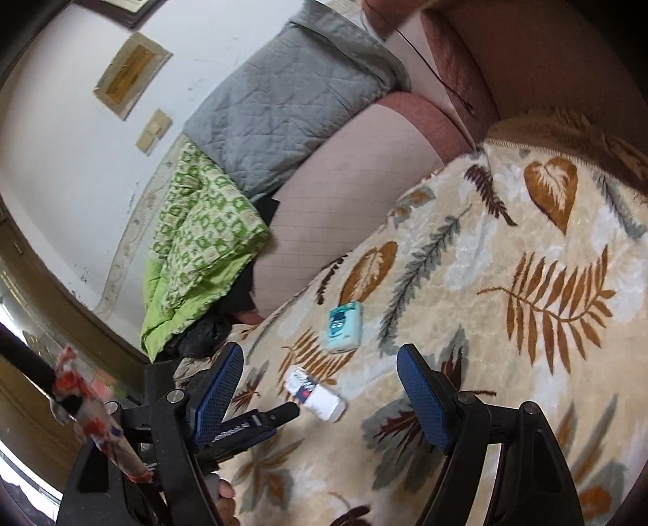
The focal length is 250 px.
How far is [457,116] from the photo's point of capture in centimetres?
42.8

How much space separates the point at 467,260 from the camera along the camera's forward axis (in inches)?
11.05

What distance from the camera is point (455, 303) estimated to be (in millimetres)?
260

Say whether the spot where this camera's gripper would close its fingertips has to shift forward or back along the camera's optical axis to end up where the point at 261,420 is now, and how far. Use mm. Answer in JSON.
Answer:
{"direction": "forward", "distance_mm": 51}

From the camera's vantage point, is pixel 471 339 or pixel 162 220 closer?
pixel 471 339

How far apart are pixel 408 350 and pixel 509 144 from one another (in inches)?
19.94

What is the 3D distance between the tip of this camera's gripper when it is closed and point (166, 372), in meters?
0.153

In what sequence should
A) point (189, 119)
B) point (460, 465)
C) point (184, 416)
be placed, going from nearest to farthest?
1. point (460, 465)
2. point (184, 416)
3. point (189, 119)

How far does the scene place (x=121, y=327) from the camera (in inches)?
42.50

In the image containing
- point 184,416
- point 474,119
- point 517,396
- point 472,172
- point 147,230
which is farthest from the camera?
point 147,230

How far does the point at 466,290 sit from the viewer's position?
0.841ft

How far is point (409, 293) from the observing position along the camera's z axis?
0.333 m

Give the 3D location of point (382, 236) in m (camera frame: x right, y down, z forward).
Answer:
(0.127, -0.089, 0.485)

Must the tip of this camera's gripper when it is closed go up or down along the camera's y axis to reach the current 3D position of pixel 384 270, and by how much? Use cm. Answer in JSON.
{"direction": "up", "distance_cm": 5.3}

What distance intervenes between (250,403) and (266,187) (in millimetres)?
509

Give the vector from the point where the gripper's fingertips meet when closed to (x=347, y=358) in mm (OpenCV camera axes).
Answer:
(38, 76, 214)

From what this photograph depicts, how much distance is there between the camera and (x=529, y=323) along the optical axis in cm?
17.2

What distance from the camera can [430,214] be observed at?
406 mm

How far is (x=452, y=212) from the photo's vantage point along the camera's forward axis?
1.184 ft

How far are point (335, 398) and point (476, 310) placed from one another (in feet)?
0.627

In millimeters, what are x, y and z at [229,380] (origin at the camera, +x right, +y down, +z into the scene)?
(-38, 42, 93)

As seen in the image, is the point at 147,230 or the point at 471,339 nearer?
the point at 471,339

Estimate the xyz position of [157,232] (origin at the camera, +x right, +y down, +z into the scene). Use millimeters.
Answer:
(-579, -172, 741)

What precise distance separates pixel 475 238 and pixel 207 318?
0.685 m

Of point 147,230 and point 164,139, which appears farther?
point 147,230

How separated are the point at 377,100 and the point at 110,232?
1194 mm

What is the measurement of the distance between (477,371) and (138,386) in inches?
58.78
